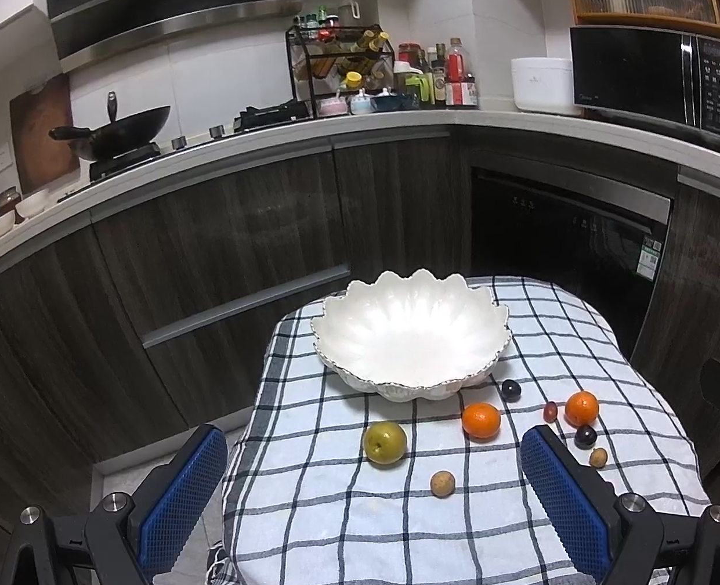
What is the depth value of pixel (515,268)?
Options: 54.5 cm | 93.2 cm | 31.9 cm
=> 93.2 cm
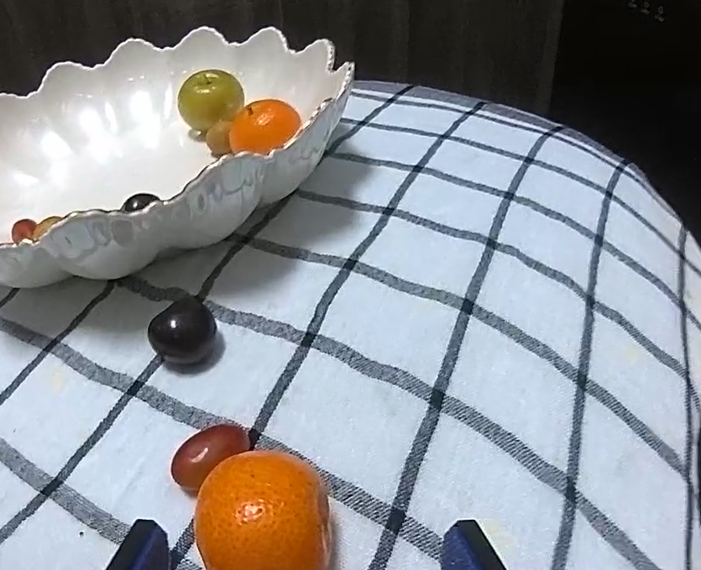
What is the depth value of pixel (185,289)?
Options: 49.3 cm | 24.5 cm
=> 24.5 cm
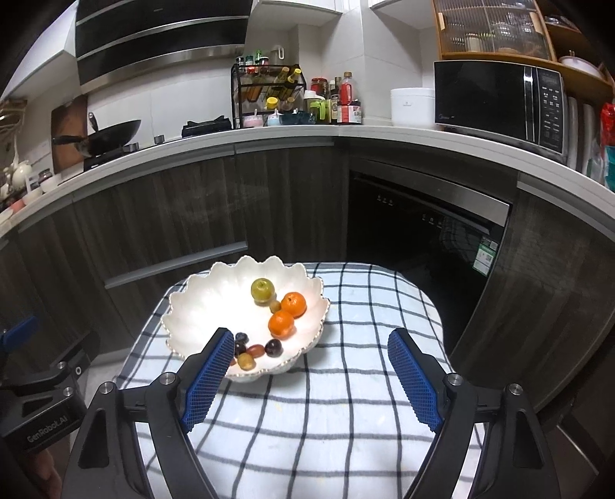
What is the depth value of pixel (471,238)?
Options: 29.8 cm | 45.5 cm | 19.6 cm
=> 45.5 cm
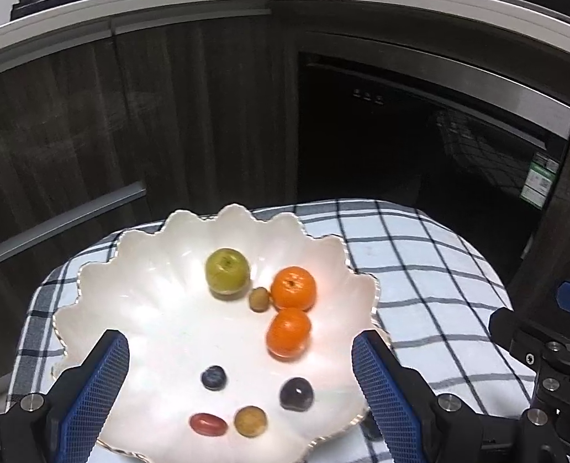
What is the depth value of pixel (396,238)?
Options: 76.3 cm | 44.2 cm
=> 44.2 cm
